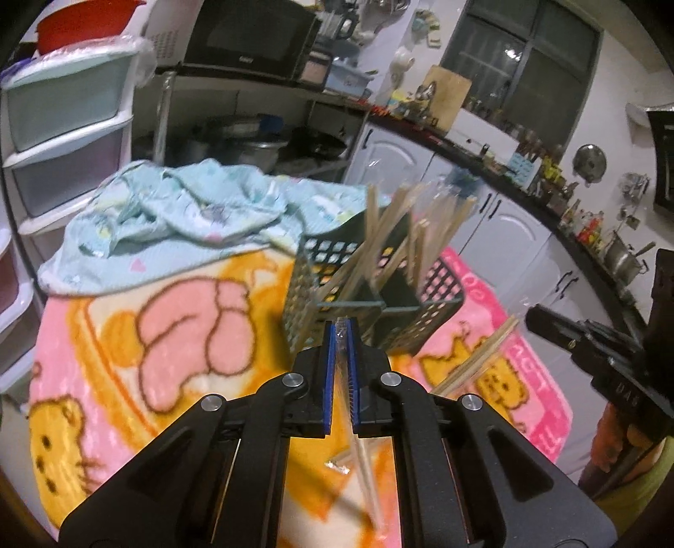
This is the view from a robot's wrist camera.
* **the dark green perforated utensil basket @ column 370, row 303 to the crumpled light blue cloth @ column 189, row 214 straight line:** 11.8 inches.
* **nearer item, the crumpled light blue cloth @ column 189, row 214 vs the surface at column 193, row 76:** The crumpled light blue cloth @ column 189, row 214.
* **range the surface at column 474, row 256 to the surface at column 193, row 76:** 60.5 inches.
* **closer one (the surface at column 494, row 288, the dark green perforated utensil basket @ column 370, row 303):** The dark green perforated utensil basket @ column 370, row 303.
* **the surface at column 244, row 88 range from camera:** 20.9 inches.
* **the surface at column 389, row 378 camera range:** 3.0 inches.
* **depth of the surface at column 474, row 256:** 54.1 inches.
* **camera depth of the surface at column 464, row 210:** 10.4 inches.
